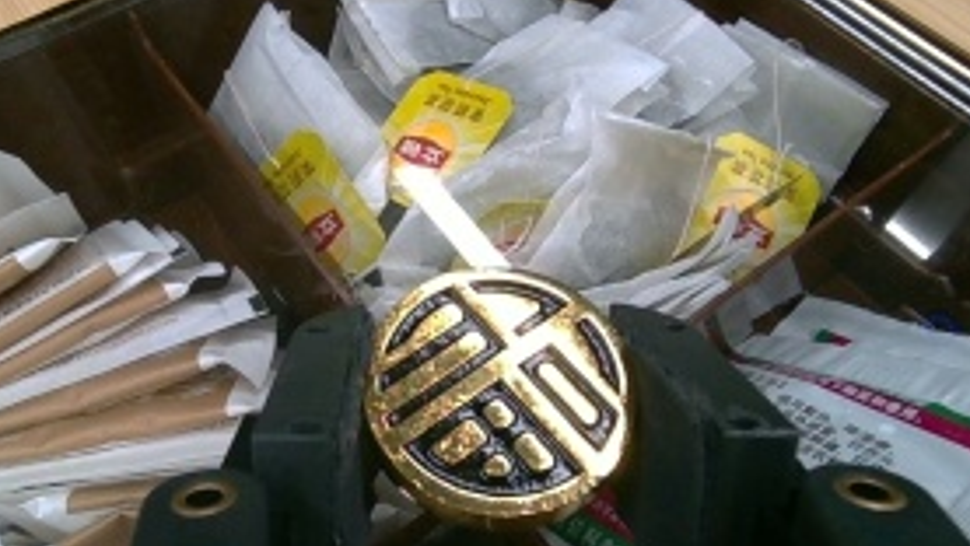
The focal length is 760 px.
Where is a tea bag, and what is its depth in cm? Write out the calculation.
Position in the image: (618, 215)
Edges: (568, 183), (680, 233)
Apparent size = sqrt((680 - 568)^2 + (233 - 183)^2) = 123 px
Actual size: about 2.4 cm
Depth = focal length * actual size / apparent size = 760 * 2.4 / 123 = 14.8 cm
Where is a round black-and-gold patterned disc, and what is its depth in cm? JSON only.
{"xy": [499, 383], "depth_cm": 8.9}
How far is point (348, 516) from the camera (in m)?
0.076
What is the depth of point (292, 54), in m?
0.165
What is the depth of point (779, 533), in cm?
7.2
